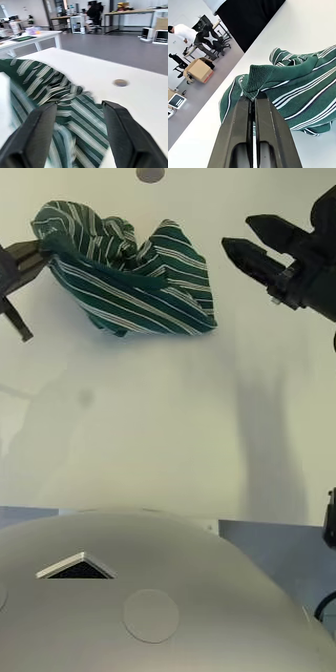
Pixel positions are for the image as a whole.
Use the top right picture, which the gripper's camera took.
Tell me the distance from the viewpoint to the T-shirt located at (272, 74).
About 9.5 cm
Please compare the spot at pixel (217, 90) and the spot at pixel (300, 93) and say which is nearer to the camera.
The spot at pixel (300, 93)
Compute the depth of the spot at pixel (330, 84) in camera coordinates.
About 13.5 cm
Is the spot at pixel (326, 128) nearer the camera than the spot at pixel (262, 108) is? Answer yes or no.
No
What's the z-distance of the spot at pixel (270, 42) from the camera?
About 48.7 cm
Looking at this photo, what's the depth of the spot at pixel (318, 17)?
About 39.8 cm
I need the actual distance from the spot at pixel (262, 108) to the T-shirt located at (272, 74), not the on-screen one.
About 3.7 cm
